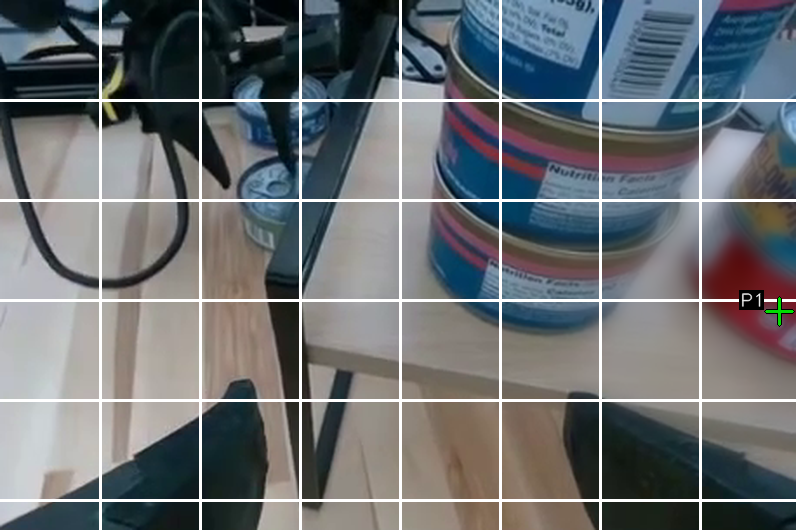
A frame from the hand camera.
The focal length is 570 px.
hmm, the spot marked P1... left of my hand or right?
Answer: right
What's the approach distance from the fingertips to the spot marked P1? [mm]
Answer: 82
